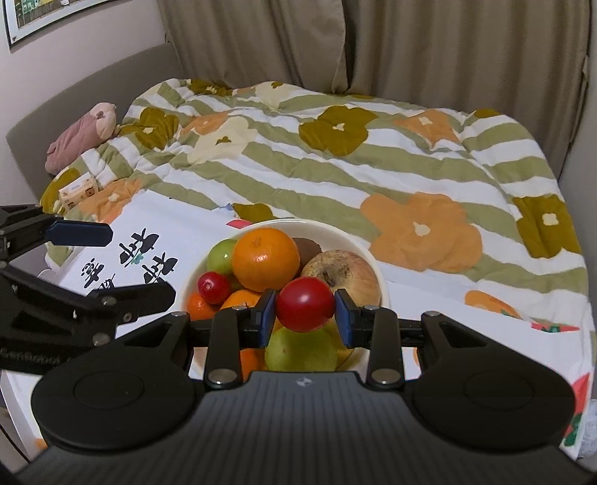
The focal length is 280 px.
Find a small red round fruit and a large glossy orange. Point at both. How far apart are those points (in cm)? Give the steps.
Small red round fruit: pixel (305, 303), depth ≈ 12.8 cm
Large glossy orange: pixel (266, 260), depth ≈ 21.8 cm
Gap across the image ≈ 3.2 cm
Depth gap = 21.8 - 12.8 = 9.0 cm
Distance = √(gap across the image² + depth gap²) = √(3.2² + 9.0²) = 9.6 cm
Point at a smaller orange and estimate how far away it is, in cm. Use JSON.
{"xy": [200, 310], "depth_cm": 23.7}
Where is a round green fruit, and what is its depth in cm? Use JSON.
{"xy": [291, 351], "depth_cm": 18.0}
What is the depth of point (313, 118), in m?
0.946
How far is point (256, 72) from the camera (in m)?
1.279
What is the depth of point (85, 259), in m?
0.347
